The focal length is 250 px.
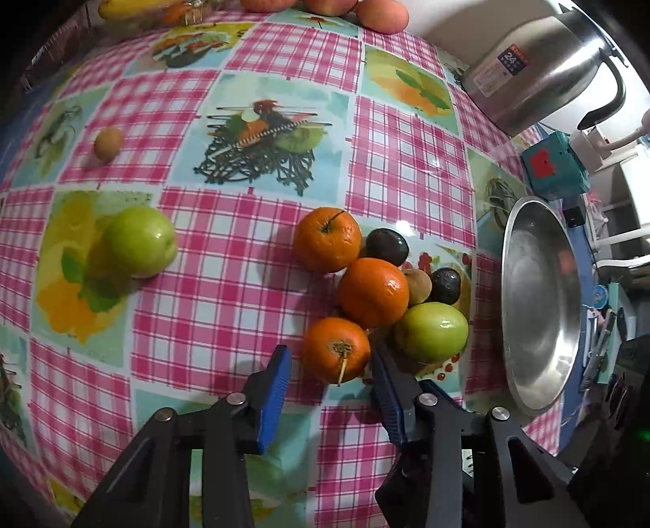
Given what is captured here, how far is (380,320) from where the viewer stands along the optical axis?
12.9 cm

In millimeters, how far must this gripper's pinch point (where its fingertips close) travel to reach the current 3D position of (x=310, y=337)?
14

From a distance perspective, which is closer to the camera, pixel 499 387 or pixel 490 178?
pixel 499 387

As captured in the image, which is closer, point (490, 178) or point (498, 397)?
point (498, 397)

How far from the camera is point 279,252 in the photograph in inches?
5.73

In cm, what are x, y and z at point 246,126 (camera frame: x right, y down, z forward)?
(-5.9, -11.5, 14.6)

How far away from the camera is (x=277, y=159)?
150 mm

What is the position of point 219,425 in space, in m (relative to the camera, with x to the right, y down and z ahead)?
(-0.034, 0.043, 0.063)

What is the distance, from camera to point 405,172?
0.176m

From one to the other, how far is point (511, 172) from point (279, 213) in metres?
0.288

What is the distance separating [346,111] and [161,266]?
177 millimetres

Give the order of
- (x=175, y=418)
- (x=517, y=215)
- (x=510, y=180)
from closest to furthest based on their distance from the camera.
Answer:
(x=175, y=418)
(x=517, y=215)
(x=510, y=180)

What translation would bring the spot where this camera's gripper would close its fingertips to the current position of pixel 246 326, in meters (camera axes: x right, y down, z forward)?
(-0.047, -0.012, 0.005)

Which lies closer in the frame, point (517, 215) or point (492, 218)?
point (517, 215)

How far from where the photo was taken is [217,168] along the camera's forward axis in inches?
5.45

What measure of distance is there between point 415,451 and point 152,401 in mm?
145

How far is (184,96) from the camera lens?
132 mm

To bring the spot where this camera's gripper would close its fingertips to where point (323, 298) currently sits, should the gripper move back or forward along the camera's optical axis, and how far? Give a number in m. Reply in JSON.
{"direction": "forward", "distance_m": 0.019}

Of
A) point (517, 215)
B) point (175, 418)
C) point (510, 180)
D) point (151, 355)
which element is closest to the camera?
point (175, 418)

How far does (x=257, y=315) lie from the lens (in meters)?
0.138

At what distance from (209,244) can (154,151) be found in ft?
0.295

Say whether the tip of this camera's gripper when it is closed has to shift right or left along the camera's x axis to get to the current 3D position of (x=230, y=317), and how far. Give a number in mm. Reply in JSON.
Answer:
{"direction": "left", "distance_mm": 56}

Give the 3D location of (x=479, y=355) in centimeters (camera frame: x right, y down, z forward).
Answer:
(12.9, 6.0, 18.1)

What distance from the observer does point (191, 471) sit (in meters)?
0.109

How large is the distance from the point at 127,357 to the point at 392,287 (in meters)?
0.162

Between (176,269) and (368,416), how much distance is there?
153 mm

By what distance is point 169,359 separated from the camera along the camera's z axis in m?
0.120
